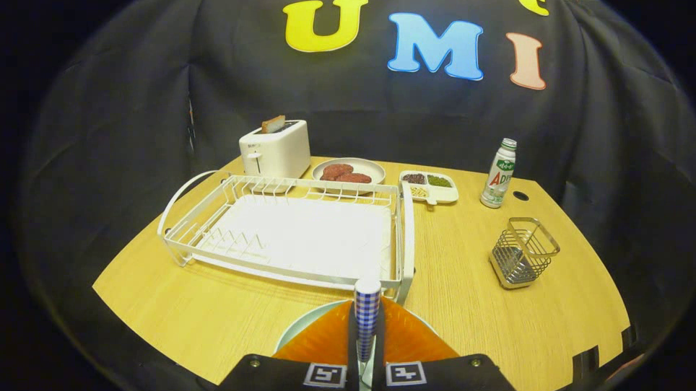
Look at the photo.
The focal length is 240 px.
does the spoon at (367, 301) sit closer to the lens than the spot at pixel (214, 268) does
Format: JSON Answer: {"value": true}
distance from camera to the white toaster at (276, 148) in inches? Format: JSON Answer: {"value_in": 20.3}
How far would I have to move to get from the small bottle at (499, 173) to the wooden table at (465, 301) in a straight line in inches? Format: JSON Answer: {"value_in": 14.3}
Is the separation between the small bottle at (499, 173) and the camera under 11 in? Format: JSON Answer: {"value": false}
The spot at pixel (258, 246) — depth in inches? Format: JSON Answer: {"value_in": 15.9}
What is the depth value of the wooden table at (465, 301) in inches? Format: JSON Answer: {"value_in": 10.9}
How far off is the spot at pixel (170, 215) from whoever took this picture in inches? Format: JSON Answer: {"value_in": 19.8}
